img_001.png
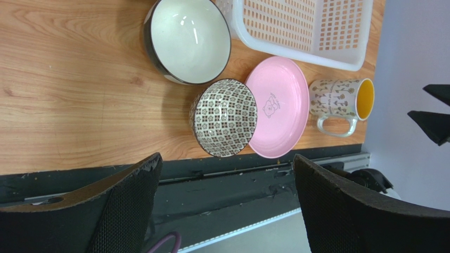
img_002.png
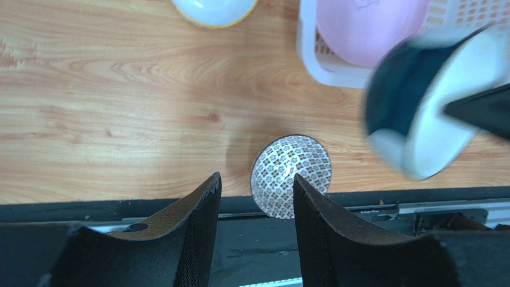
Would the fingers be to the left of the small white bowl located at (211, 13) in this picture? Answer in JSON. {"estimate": false}
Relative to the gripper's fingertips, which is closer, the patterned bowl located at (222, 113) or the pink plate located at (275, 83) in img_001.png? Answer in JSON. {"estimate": "patterned bowl"}
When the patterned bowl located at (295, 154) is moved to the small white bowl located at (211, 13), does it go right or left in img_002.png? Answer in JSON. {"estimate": "left"}
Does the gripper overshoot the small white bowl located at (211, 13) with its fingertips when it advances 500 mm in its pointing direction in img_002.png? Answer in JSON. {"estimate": true}
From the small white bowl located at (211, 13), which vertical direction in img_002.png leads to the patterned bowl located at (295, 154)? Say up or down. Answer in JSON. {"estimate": "down"}
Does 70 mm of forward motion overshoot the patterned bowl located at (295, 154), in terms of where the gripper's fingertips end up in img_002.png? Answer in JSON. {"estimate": false}
